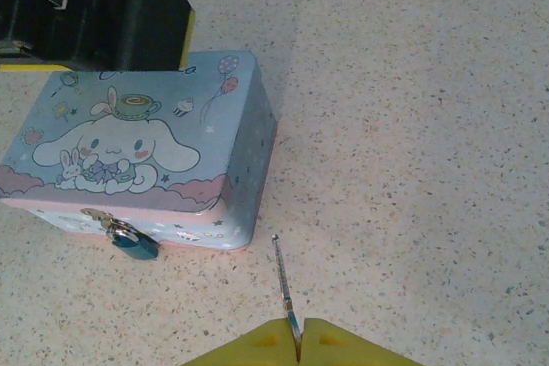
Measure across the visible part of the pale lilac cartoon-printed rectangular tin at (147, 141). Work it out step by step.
Actual span ≈ 18.6 cm
Edge pixels: (20, 130), (270, 153)
Span in the image = √((270 − 20)² + (153 − 130)²) = 251 px
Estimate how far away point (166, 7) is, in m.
0.19
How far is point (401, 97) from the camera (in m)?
0.33
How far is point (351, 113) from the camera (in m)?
0.33
